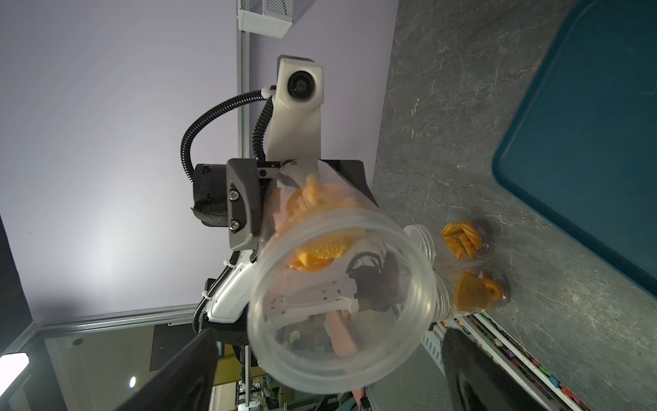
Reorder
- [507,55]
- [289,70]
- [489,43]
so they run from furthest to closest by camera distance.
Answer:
[489,43], [507,55], [289,70]

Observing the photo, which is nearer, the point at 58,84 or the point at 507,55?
the point at 507,55

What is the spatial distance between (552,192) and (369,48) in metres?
0.544

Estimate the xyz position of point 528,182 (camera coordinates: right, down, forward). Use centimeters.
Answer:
(26.8, -2.9, 33.3)

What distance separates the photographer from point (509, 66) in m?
0.357

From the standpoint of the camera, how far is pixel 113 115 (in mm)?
579

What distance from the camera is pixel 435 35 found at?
50.2 cm

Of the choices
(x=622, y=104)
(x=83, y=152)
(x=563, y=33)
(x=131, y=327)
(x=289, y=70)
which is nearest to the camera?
(x=289, y=70)

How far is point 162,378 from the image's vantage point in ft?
0.239

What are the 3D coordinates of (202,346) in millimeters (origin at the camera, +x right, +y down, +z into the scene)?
(-45, 46, 89)

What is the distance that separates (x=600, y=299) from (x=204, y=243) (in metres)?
0.791

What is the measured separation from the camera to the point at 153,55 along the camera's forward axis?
1.853ft

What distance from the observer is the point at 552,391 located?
0.327m

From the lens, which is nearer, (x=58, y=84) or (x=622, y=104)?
(x=622, y=104)

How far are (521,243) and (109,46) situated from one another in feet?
2.786

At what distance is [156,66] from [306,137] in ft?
1.927

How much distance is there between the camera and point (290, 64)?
0.169 m

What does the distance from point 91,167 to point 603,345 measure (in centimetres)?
94.6

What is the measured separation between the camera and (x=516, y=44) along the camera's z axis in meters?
0.348

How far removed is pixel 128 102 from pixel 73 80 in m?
0.101

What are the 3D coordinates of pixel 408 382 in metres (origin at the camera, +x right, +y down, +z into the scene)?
(0.192, 0.395, 0.606)

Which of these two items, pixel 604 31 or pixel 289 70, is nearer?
pixel 289 70

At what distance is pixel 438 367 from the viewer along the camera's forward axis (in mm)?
508
